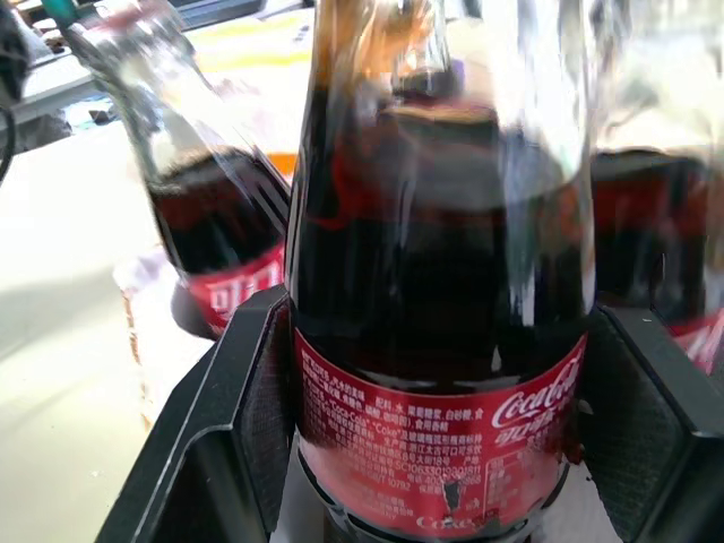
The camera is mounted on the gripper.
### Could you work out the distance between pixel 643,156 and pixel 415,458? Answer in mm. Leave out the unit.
66

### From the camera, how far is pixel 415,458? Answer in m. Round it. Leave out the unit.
0.06

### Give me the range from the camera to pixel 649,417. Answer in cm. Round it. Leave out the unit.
6

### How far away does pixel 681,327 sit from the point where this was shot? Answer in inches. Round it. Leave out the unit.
4

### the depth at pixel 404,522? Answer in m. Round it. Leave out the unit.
0.07

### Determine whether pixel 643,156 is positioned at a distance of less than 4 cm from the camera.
no

